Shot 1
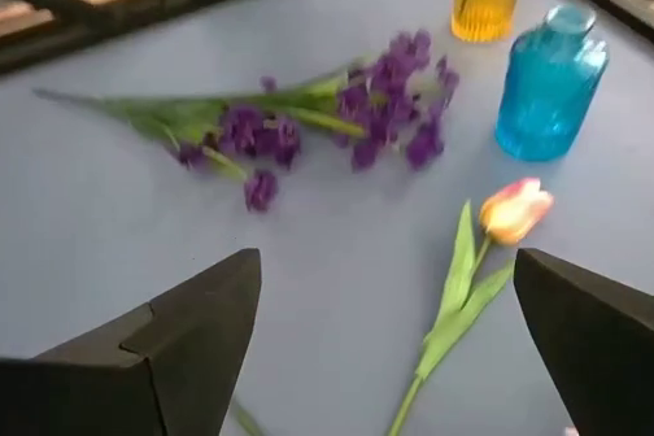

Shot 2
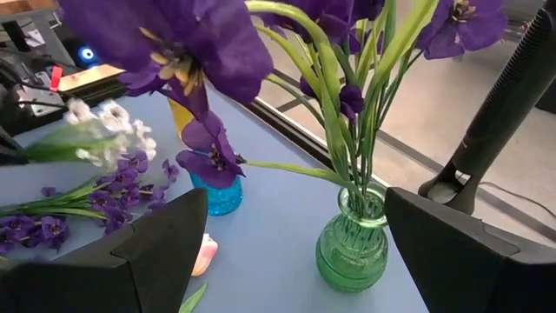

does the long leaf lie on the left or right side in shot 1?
right
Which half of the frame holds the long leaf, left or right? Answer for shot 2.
left
